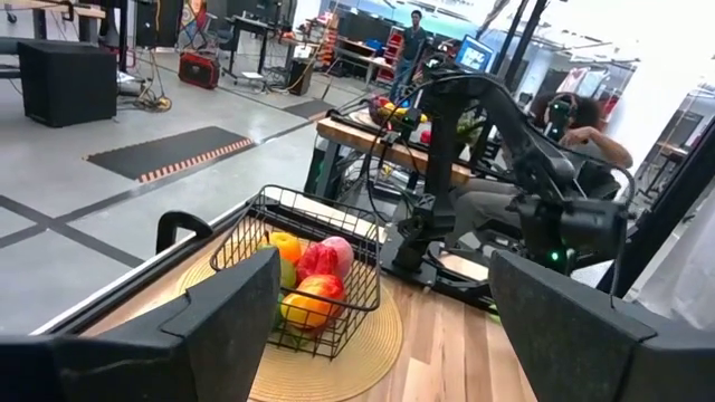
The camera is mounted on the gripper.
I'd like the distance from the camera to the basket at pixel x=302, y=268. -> Looks like 0.59 m.
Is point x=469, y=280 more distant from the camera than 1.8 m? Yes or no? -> no
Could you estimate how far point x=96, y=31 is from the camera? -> The camera is 3.22 m from point x=96, y=31.
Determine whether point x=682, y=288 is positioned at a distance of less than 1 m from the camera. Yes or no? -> no
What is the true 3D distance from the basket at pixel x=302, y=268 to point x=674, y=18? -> Just about 5.29 m.
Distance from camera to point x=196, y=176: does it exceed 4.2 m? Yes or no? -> no
